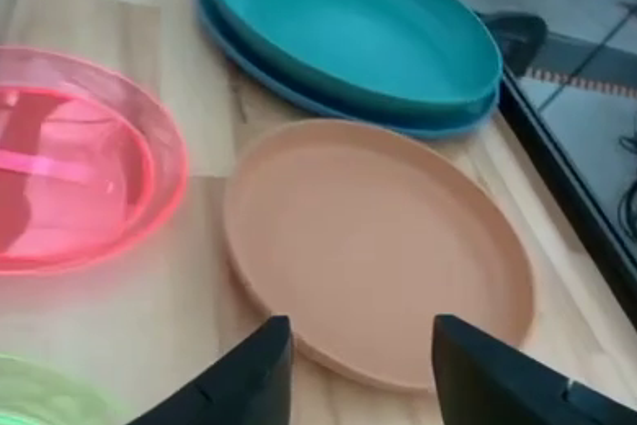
Measured in the wrist cam image, the large teal plate near x=358, y=26's vertical distance from the end effector's aim line is 7.2cm up.
The fingertips would come level with the tan plate near x=376, y=246 after a forward move of 19.9cm.
Relative to the jaws, the side-to-side position of the tan plate near x=376, y=246 is 2.2cm to the right.
From the hand's current position, the translucent light blue plate near x=427, y=128 is to the right.
